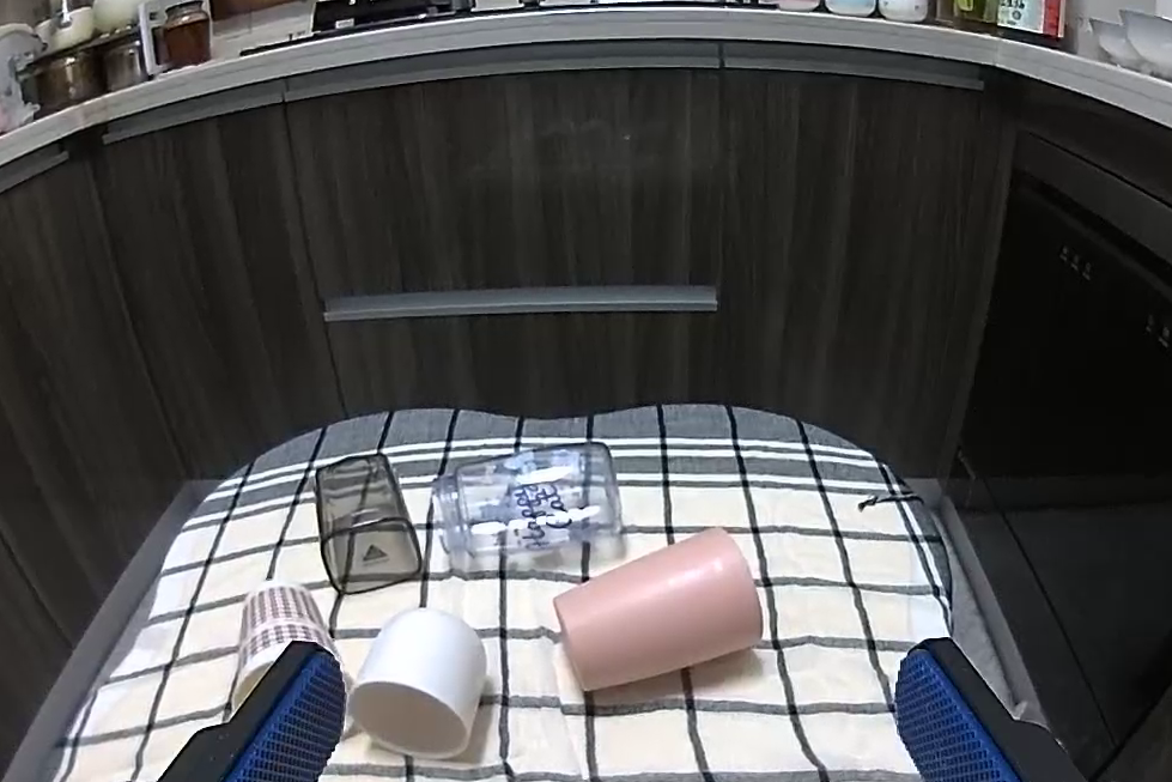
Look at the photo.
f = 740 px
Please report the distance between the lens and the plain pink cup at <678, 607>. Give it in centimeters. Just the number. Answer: 39.1
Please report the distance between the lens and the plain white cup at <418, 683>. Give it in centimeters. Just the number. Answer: 34.3
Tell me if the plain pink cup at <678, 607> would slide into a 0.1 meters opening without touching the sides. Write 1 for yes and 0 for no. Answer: 1
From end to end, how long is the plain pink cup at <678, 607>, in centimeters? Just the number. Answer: 10.8
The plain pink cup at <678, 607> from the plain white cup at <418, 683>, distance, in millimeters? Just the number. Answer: 143
